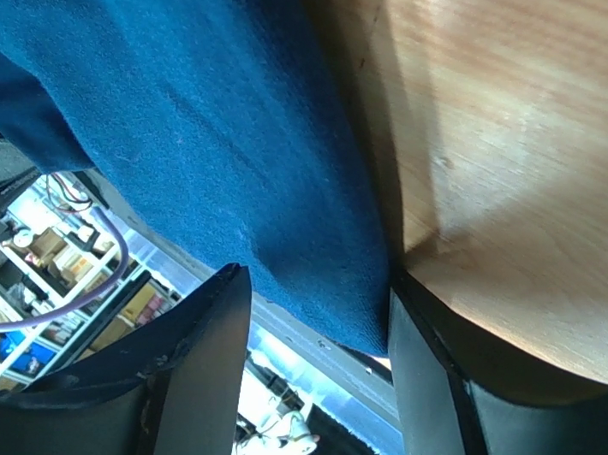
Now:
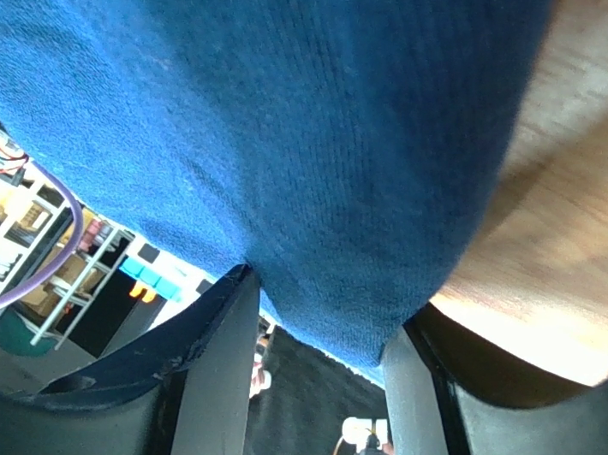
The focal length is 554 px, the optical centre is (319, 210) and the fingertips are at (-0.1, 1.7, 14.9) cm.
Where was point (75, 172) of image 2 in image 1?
[124, 172]
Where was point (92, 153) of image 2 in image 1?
[130, 142]
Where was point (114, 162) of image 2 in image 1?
[147, 152]
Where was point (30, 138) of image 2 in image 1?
[83, 128]
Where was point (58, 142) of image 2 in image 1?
[104, 131]
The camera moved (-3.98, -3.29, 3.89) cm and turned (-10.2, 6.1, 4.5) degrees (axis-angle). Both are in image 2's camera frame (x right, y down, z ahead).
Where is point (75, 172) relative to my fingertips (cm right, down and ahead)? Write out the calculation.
Match in image 1: (124, 172)
Lens distortion: small
Corrected for the turn = (124, 172) rotated by (10.2, -6.1, -4.5) degrees = (42, 86)
Disparity in y = 86 - 172 = -86 px
Pixels from centre = 86 - 210 = -124 px
Depth = (focal length * move down - pixels from centre * move ahead) / disparity = (554 * (-3.29) - (-124) * 3.89) / (-86) = (-1822.66 - (-482.36)) / (-86) = -1340.3 / (-86) = 15.6 cm
Right of the camera = (x - centre x) * depth / focal length = (75 - 319) * 15.6 / 554 = -6.9 cm
Down from the camera = (y - centre y) * depth / focal length = (172 - 210) * 15.6 / 554 = -1.1 cm
From the fingertips = (right, down, depth) - fingertips = (-6.9, -1.1, 15.6) - (-0.1, 1.7, 14.9) = (-6.8, -2.8, 0.7) cm
Between the fingers? no
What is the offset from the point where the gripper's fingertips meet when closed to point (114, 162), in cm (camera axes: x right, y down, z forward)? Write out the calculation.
Match in image 1: (147, 152)
Lens distortion: small
Corrected for the turn = (147, 152) rotated by (10.2, -6.1, -4.5) degrees = (64, 62)
Disparity in y = 62 - 162 = -100 px
Pixels from centre = 62 - 210 = -148 px
Depth = (focal length * move down - pixels from centre * move ahead) / disparity = (554 * (-3.29) - (-148) * 3.89) / (-100) = (-1822.66 - (-575.72)) / (-100) = -1246.94 / (-100) = 12.5 cm
Right of the camera = (x - centre x) * depth / focal length = (114 - 319) * 12.5 / 554 = -4.6 cm
Down from the camera = (y - centre y) * depth / focal length = (162 - 210) * 12.5 / 554 = -1.1 cm
From the fingertips = (right, down, depth) - fingertips = (-4.6, -1.1, 12.5) - (-0.1, 1.7, 14.9) = (-4.5, -2.8, -2.4) cm
Between the fingers? no
